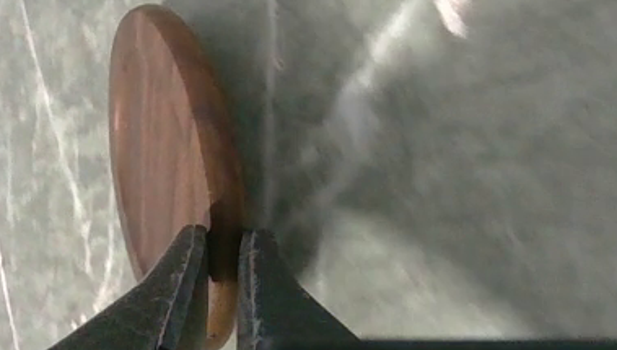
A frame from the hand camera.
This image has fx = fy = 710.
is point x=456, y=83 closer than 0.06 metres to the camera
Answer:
Nope.
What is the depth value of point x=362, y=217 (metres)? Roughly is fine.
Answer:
0.16 metres.
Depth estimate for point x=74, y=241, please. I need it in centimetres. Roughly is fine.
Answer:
26 centimetres.
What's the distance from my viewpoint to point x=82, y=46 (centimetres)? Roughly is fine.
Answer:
23 centimetres.
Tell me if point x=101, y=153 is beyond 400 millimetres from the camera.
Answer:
Nope.
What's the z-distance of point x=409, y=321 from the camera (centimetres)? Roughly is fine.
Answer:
15 centimetres.
